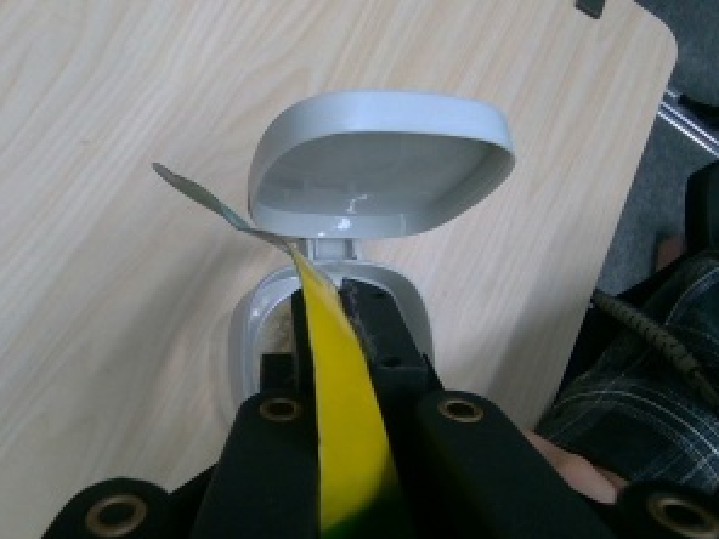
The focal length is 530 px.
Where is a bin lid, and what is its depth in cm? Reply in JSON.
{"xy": [380, 161], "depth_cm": 15.9}
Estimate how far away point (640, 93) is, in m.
0.389
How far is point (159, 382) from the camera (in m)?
0.275
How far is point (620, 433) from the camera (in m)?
0.247
